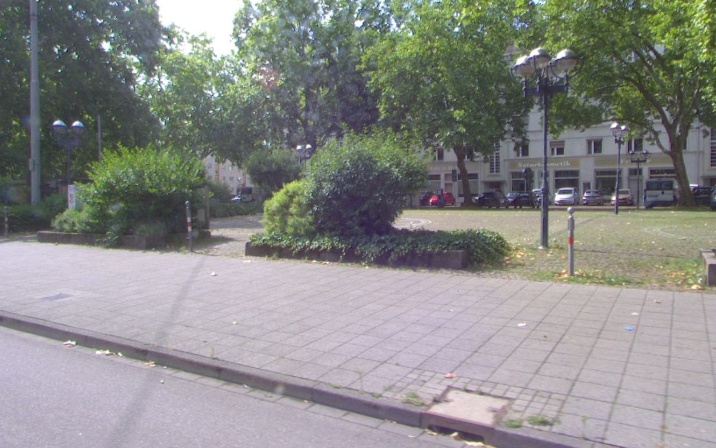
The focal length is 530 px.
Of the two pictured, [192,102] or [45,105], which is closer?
[45,105]

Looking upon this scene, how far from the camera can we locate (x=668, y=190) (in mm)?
37558

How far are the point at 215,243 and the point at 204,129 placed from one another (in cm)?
4490

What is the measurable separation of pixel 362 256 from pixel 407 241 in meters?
0.95

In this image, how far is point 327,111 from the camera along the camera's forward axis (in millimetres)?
44182

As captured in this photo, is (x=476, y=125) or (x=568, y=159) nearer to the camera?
(x=476, y=125)

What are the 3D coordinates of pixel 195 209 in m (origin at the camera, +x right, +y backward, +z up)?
(-4.47, -14.52, 0.38)

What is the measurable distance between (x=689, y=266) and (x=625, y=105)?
35044 millimetres

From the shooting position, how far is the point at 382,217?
1034 centimetres

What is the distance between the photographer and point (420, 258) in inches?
358

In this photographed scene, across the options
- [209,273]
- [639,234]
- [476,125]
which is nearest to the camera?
[209,273]

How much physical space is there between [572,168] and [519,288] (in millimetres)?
54325

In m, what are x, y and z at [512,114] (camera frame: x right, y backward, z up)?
(11.58, -39.26, 7.89)

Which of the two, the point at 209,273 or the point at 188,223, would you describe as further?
the point at 188,223

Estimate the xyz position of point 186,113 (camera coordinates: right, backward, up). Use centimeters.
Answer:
(-1954, -5960, 1212)

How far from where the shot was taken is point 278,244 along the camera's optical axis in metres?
10.6

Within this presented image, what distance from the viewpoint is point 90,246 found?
44.4 ft

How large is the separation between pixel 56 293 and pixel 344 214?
499 centimetres

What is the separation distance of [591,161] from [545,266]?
172 ft

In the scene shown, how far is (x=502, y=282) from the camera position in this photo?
7757 mm

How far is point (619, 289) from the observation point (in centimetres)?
709

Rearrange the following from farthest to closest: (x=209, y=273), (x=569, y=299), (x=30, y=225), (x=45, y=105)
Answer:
(x=45, y=105) → (x=30, y=225) → (x=209, y=273) → (x=569, y=299)

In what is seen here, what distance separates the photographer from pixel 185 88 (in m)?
54.3
